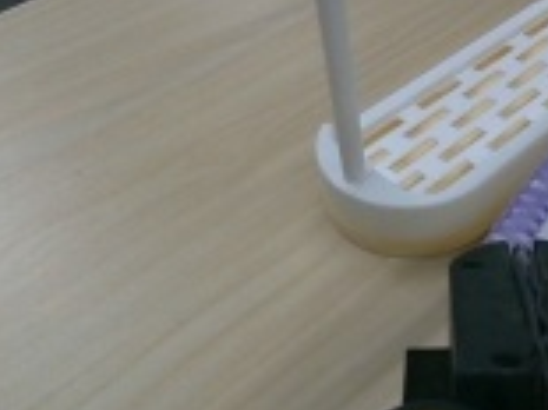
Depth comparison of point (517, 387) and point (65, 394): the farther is point (65, 394).
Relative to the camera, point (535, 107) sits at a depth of 27.8 cm.
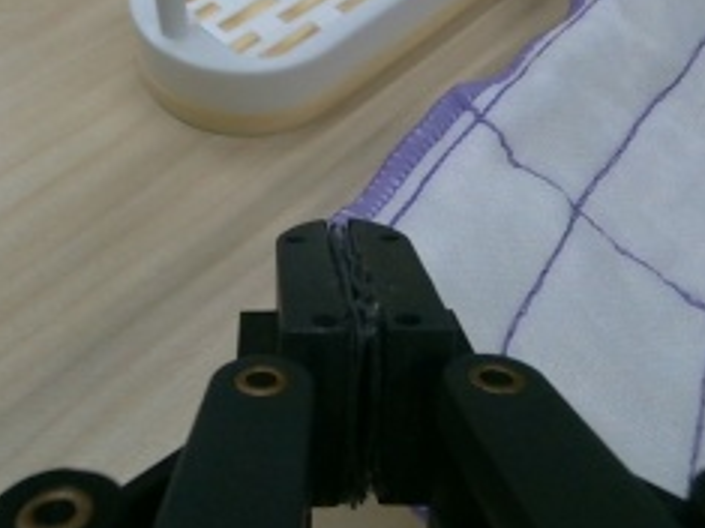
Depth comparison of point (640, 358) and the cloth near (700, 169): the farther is the cloth near (700, 169).
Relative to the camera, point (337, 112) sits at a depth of 18.8 cm.
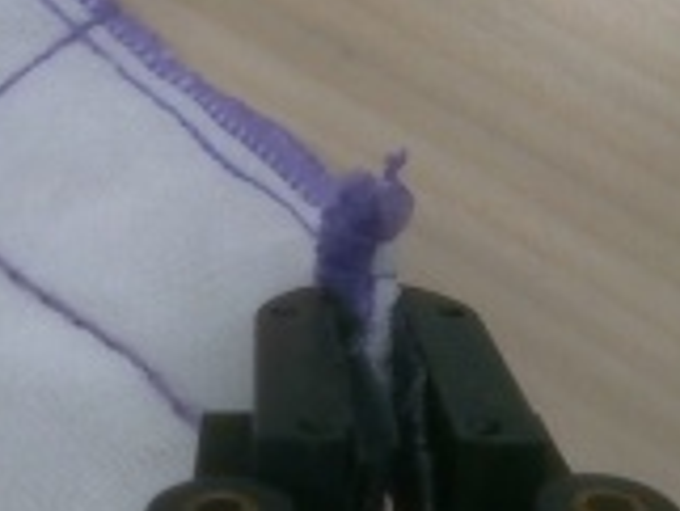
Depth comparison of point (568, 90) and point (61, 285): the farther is point (568, 90).
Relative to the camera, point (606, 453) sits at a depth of 12.9 cm.
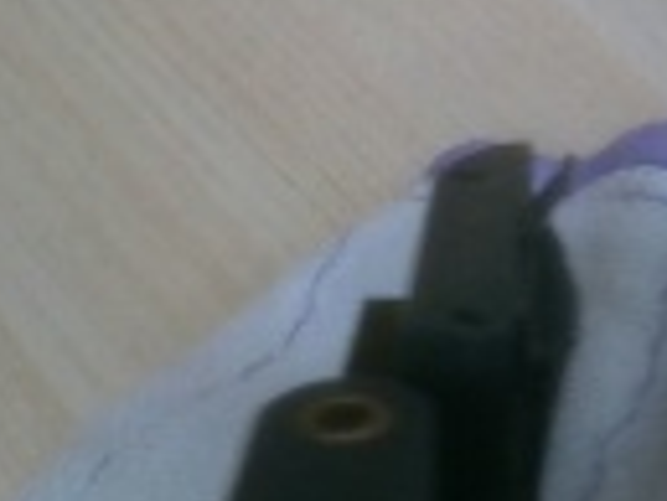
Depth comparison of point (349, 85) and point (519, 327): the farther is point (349, 85).
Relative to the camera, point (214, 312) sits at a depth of 14.6 cm.
